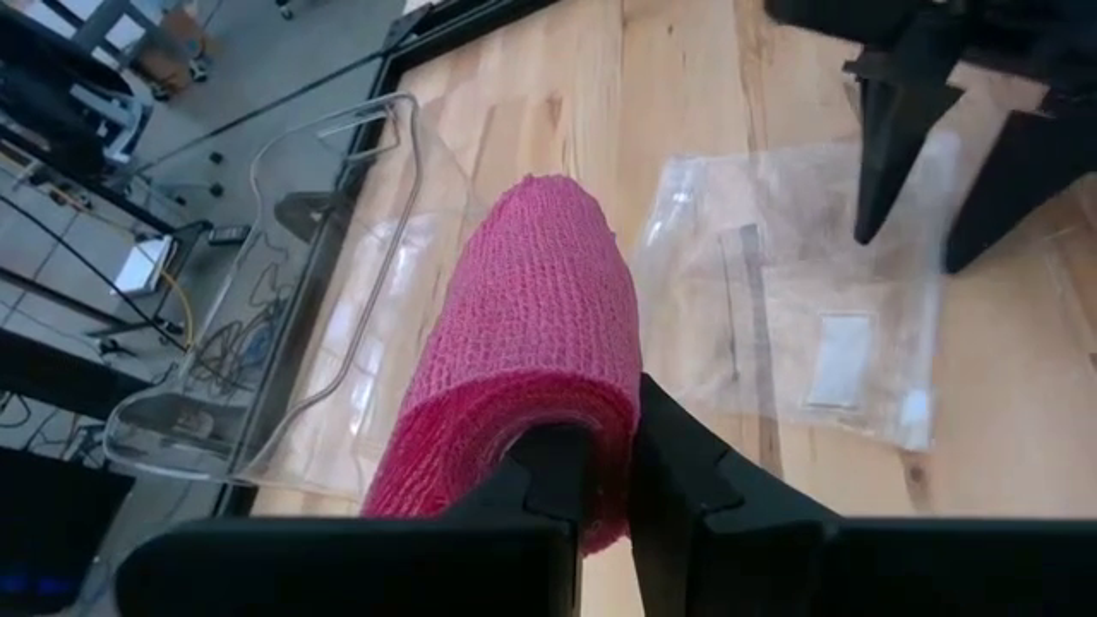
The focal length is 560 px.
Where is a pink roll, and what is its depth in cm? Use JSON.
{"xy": [532, 353], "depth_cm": 8.5}
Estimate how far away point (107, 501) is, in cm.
202.4
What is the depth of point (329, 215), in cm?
51.5
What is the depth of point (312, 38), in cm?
337.3
